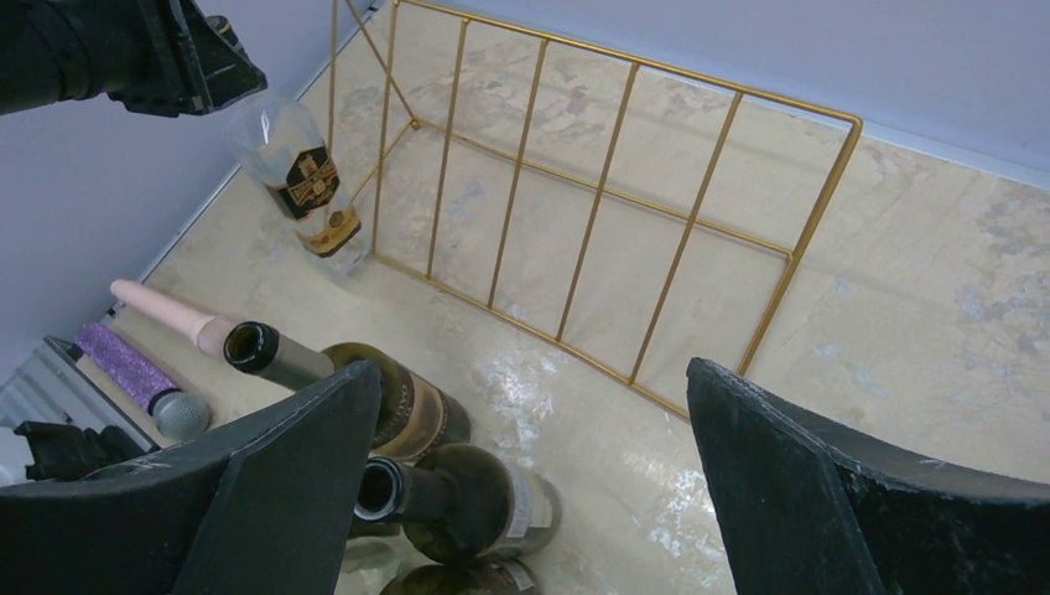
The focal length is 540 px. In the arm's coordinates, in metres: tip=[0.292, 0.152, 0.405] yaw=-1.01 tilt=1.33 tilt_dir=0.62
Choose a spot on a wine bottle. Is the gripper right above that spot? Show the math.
Wine bottle: pixel (476, 507)
Where the gripper would land: (627, 540)
Error right in the picture: about -0.076 m
Error up in the picture: about 0.002 m
Picture right, in the arm's axes = (cos(yaw), sin(yaw)) = (cos(-1.01), sin(-1.01)) = (0.532, -0.847)
Picture up, in the arm's axes = (-sin(yaw), cos(yaw)) = (0.847, 0.532)
Move = error right * picture right + error up * picture up = -0.076 * (0.532, -0.847) + 0.002 * (0.847, 0.532) = (-0.039, 0.065) m
Target = tip + move = (0.292, 0.152) + (-0.039, 0.065) = (0.253, 0.217) m
Distance to move = sqrt((-0.039)^2 + 0.065^2) = 0.076 m
Lined up (within 0.02 m)? 0.076 >= 0.02, so no
